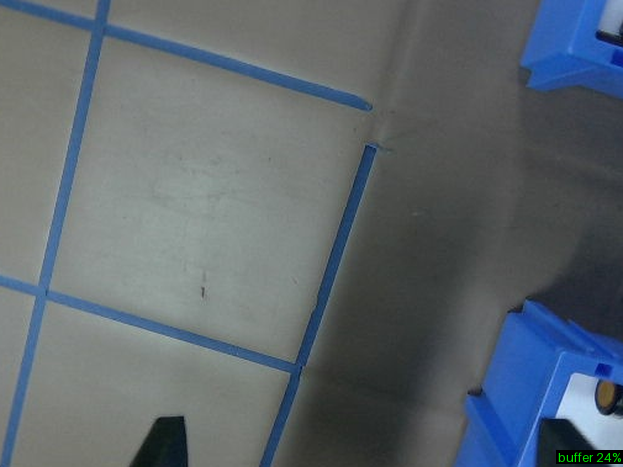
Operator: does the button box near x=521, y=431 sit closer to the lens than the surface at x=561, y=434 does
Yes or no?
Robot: No.
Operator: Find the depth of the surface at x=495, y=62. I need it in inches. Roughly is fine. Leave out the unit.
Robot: 18
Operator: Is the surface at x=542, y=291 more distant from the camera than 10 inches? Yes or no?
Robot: Yes.
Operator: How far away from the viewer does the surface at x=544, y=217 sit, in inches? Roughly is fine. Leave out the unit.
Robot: 19
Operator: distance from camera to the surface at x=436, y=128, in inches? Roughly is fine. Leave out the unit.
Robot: 18
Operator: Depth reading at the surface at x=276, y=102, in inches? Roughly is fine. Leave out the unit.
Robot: 18
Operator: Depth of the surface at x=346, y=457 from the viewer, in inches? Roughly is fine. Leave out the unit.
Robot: 20
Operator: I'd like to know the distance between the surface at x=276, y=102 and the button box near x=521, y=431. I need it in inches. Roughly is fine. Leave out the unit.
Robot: 12
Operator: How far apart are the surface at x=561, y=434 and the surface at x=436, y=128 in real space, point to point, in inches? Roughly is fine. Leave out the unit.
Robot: 14
